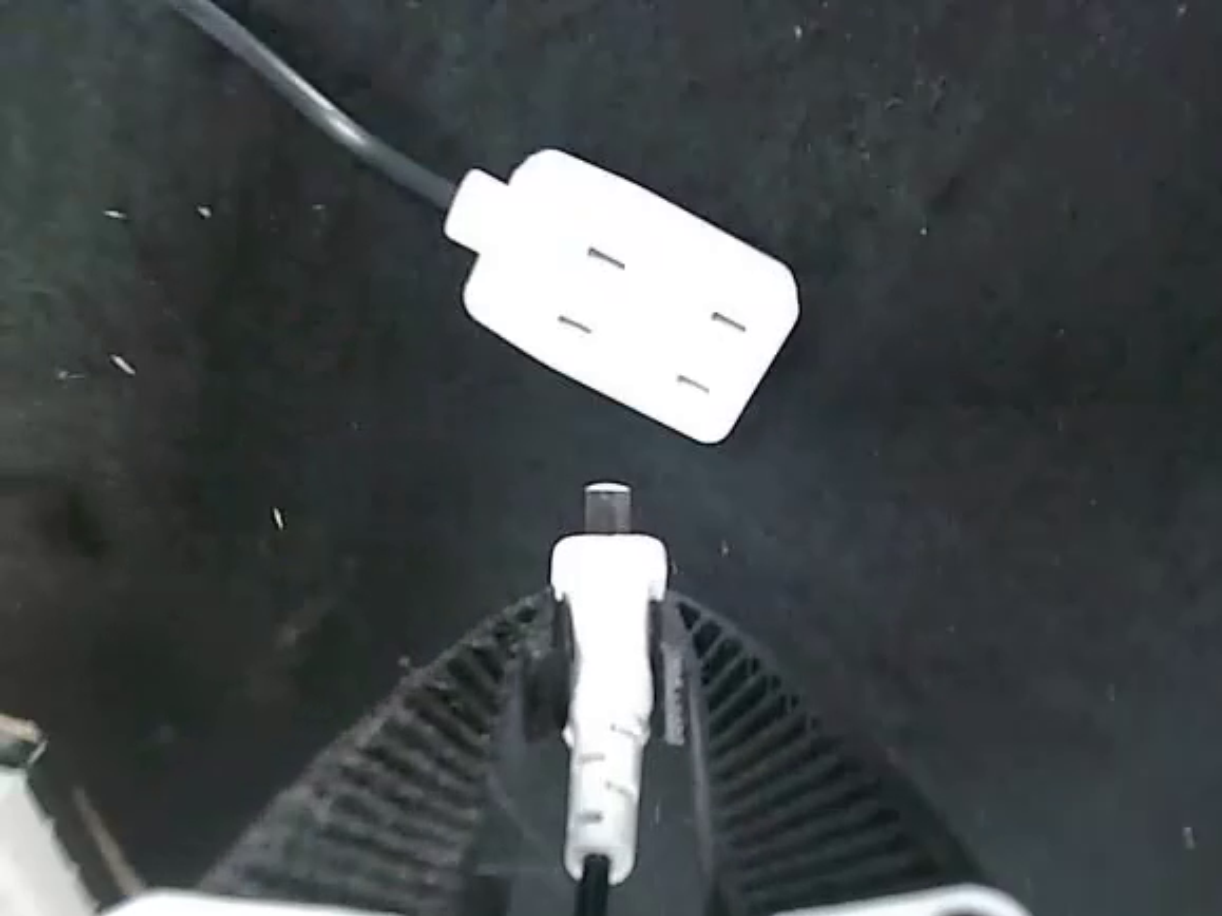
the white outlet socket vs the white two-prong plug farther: the white outlet socket
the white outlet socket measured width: 3.2 cm
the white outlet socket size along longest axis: 5.7 cm
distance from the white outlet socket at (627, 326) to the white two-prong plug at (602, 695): 6.3 cm
